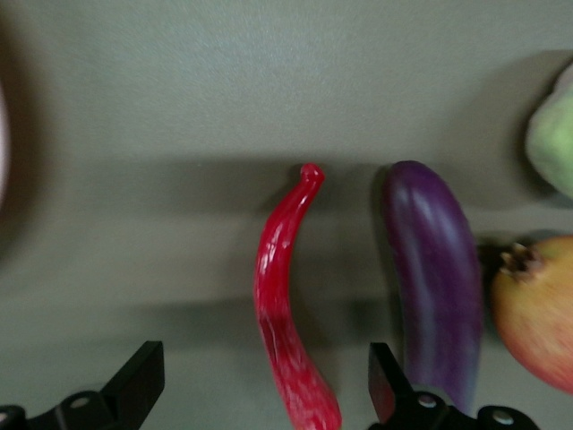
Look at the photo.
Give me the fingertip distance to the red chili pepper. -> 4.8 cm
